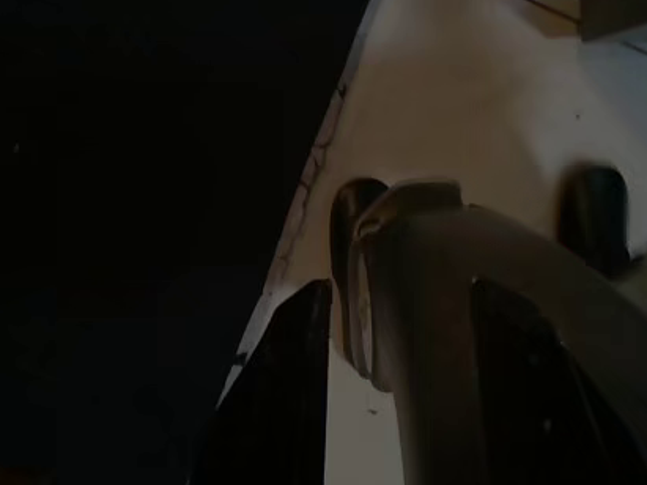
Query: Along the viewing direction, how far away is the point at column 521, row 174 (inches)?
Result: 24.2 inches
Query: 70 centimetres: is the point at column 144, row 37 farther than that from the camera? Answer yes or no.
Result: no
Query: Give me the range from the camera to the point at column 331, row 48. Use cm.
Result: 56.9 centimetres
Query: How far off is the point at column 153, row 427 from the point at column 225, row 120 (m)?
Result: 0.302 metres
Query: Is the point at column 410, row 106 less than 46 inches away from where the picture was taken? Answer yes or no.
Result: yes
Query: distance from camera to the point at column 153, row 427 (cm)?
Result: 63.0 centimetres
